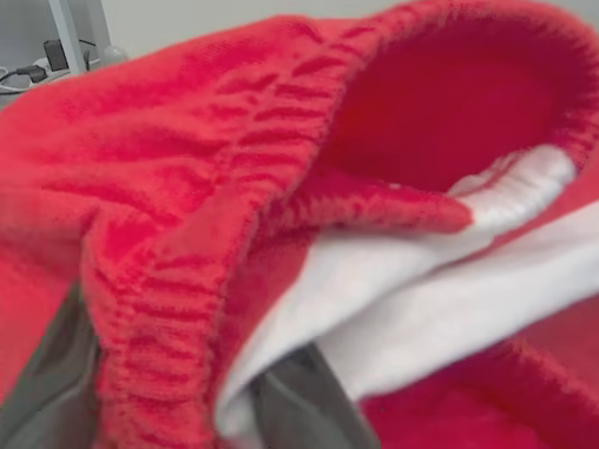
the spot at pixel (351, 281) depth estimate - 3.7 inches
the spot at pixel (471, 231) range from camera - 4.1 inches
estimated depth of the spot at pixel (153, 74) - 4.6 inches
